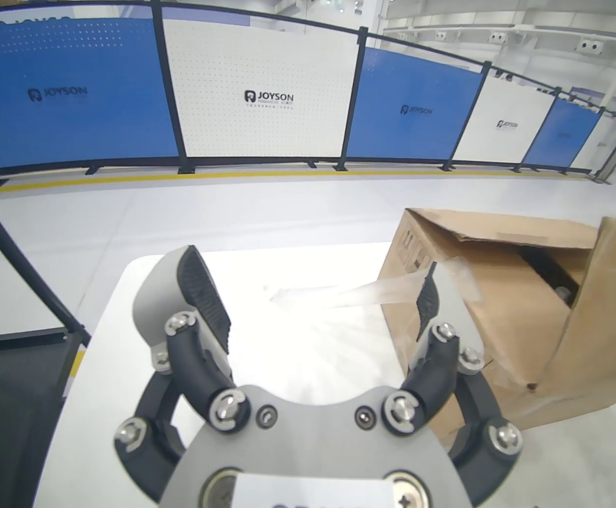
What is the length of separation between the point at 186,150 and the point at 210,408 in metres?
2.348

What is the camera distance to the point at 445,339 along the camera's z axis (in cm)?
8.1

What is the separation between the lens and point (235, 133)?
2.001m

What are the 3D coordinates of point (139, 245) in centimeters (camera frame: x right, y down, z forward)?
(-95.6, -4.6, 132.7)

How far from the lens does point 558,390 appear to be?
145 millimetres

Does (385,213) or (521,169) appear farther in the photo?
(521,169)

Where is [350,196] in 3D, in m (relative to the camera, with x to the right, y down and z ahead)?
(0.368, -0.497, 2.007)

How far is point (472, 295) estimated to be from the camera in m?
0.199

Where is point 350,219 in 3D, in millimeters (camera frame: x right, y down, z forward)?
(313, -252, 1729)

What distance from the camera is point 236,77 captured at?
1745 millimetres

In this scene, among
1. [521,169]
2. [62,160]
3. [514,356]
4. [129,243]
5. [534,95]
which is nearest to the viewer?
[514,356]

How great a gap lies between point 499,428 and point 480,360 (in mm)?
22

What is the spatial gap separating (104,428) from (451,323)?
0.346m

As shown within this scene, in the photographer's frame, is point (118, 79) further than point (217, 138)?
No

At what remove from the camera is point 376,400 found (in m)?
0.061

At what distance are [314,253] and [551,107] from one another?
4.044 meters

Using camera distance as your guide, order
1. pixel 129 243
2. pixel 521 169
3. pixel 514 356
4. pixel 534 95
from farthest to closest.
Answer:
pixel 521 169 > pixel 534 95 > pixel 129 243 > pixel 514 356

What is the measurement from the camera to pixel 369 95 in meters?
2.065

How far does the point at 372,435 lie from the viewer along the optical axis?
0.055 meters

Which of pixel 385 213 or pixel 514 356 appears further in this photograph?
pixel 385 213

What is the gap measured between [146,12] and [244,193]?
4.175ft

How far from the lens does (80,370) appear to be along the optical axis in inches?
10.87

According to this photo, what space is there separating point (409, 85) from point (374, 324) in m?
2.549
